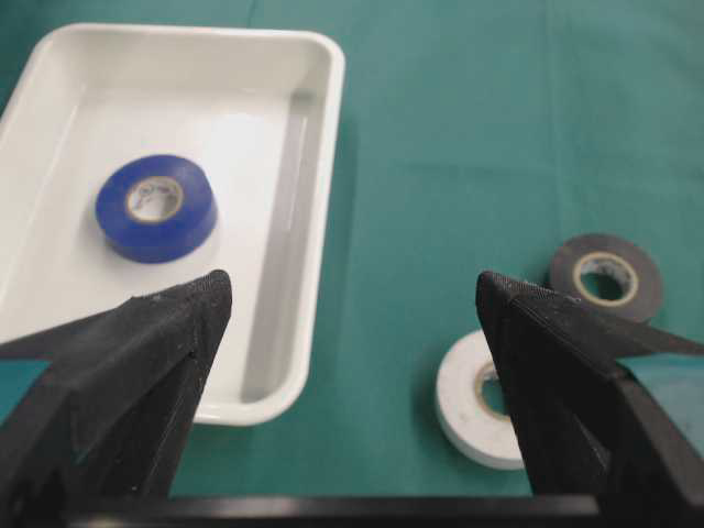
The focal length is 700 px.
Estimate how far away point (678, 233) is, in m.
0.46
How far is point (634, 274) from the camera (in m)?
0.42
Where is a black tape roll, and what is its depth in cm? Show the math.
Position in the image: (609, 255)
Edges: (558, 250), (662, 299)
Size in the image = √((662 - 558)² + (299 - 250)²) = 115 px
Real size ≈ 6.7 cm
Distance = focal length × real size / size in the image = 700 × 6.7 / 115 = 40.8 cm
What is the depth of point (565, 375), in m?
0.11
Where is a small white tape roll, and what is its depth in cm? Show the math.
Position in the image: (480, 431)
Edges: (452, 346), (489, 465)
Size in the image = √((489 - 452)² + (465 - 346)²) = 125 px
Real size ≈ 6.8 cm
Distance = focal length × real size / size in the image = 700 × 6.8 / 125 = 38.1 cm
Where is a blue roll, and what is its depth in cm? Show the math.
Position in the image: (155, 206)
Edges: (102, 230), (210, 187)
Size in the image = √((210 - 102)² + (230 - 187)²) = 116 px
Real size ≈ 7.3 cm
Distance = focal length × real size / size in the image = 700 × 7.3 / 116 = 44.1 cm
